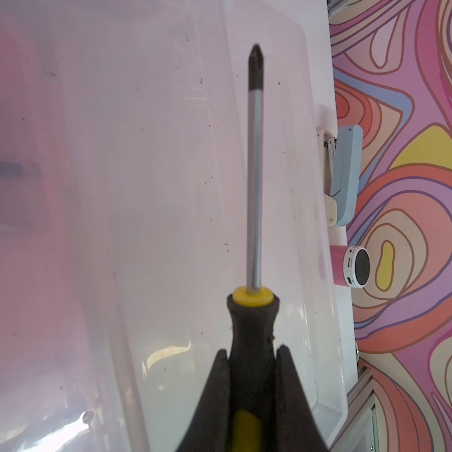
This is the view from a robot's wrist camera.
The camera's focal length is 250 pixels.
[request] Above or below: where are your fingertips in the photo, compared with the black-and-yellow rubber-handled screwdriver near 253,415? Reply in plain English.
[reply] In the photo, the fingertips are above the black-and-yellow rubber-handled screwdriver near 253,415.
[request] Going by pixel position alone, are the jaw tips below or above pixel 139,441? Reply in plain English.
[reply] In the image, the jaw tips are above pixel 139,441.
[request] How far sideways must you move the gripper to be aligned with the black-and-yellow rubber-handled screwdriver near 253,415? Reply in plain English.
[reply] Maybe 0.3 cm to the right.
